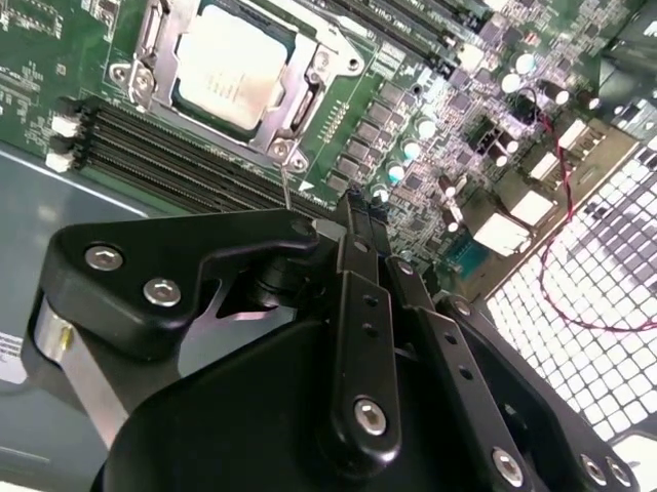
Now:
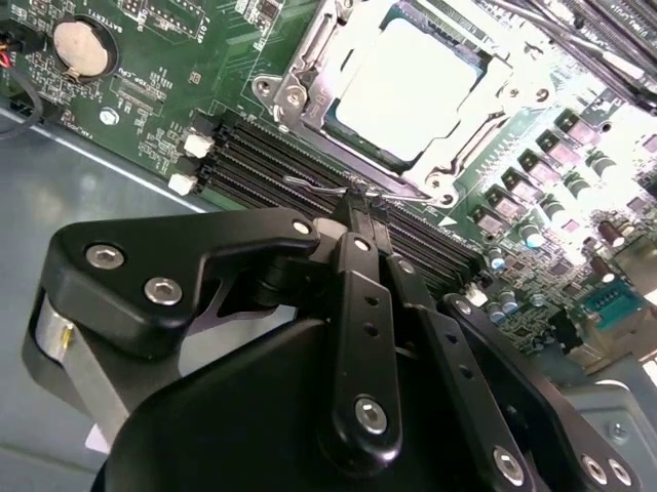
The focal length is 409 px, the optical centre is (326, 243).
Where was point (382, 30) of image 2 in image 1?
[200, 16]
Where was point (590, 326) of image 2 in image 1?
[455, 277]
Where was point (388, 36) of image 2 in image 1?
[206, 20]
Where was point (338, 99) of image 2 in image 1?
[178, 79]
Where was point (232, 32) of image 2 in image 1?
[83, 27]
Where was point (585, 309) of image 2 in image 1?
[450, 262]
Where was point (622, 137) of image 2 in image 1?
[432, 98]
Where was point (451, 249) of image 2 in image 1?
[314, 211]
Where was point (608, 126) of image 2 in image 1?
[418, 88]
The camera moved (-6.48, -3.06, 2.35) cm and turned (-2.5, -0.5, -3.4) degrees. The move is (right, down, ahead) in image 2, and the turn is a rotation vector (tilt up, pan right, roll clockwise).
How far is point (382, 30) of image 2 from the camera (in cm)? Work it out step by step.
Same point in image 1: (200, 16)
Lens distortion: small
Corrected for the turn = (200, 16) rotated by (2.5, 0.5, 3.4) degrees = (215, -15)
Parallax in x = 215 - 382 = -167 px
Pixels from centre = 215 - 326 = -111 px
Depth = (focal length · move right - pixels from centre · move ahead) / parallax = (409 · (-6.48) - (-111) · 2.35) / (-167) = (-2650.32 - (-260.85)) / (-167) = -2389.47 / (-167) = 14.3 cm
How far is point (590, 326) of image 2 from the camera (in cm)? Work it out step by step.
Same point in image 1: (455, 277)
Lens distortion: small
Corrected for the turn = (455, 277) rotated by (2.5, 0.5, 3.4) degrees = (457, 267)
Parallax in x = 457 - 590 = -133 px
Pixels from centre = 457 - 326 = 131 px
Depth = (focal length · move right - pixels from centre · move ahead) / parallax = (409 · (-6.48) - 131 · 2.35) / (-133) = (-2650.32 - 307.85) / (-133) = -2958.17 / (-133) = 22.2 cm
